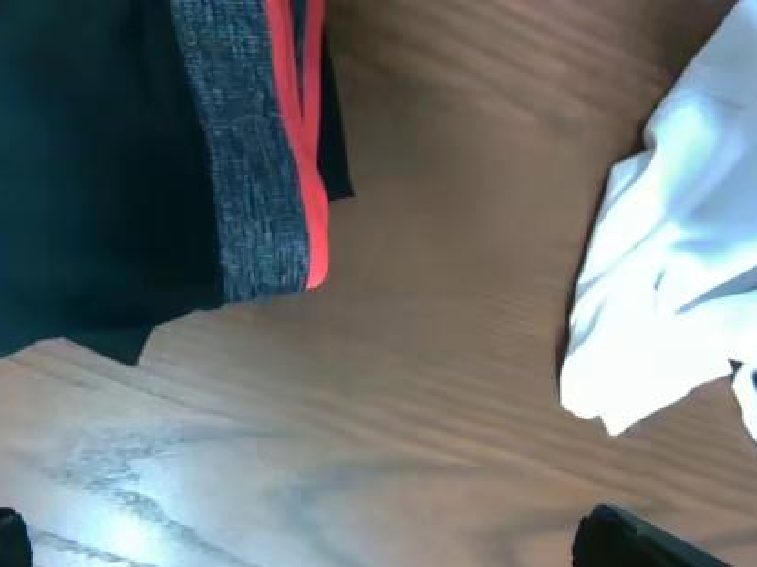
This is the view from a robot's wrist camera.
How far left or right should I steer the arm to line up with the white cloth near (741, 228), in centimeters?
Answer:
22.1 right
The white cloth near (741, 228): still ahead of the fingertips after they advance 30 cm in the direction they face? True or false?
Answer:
false
